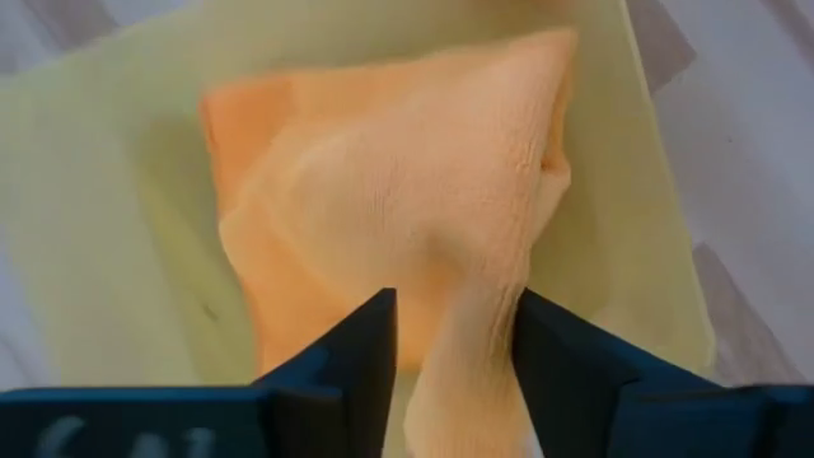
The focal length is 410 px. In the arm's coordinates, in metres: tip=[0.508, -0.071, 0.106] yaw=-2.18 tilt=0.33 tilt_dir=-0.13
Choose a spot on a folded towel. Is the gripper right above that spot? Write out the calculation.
Folded towel: at (396, 218)
Where the gripper would land: (463, 259)
Offset right in the image ≈ -0.020 m
Offset up in the image ≈ 0.022 m
Image right, in the arm's axes = (cos(yaw), sin(yaw)) = (cos(-2.18), sin(-2.18)) = (-0.572, -0.820)
Image up, in the arm's axes = (-sin(yaw), cos(yaw)) = (0.820, -0.572)
Move = offset right × image right + offset up × image up = -0.020 × (-0.572, -0.820) + 0.022 × (0.820, -0.572) = (0.029, 0.004) m
Target = tip + move = (0.508, -0.071) + (0.029, 0.004) = (0.537, -0.067) m
Length of the move = √(0.029² + 0.004²) = 0.029 m
Lined up (within 0.02 m)? 0.029 ≥ 0.02, so no
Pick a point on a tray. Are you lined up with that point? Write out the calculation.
Tray: at (103, 191)
Where the gripper would land: (463, 259)
Offset right in the image ≈ -0.203 m
Offset up in the image ≈ 0.038 m
Image right, in the arm's axes = (cos(yaw), sin(yaw)) = (cos(-2.18), sin(-2.18)) = (-0.572, -0.820)
Image up, in the arm's axes = (-sin(yaw), cos(yaw)) = (0.820, -0.572)
Move = offset right × image right + offset up × image up = -0.203 × (-0.572, -0.820) + 0.038 × (0.820, -0.572) = (0.147, 0.145) m
Target = tip + move = (0.508, -0.071) + (0.147, 0.145) = (0.655, 0.074) m
Length of the move = √(0.147² + 0.145²) = 0.206 m
Lined up (within 0.02 m)? 0.206 ≥ 0.02, so no
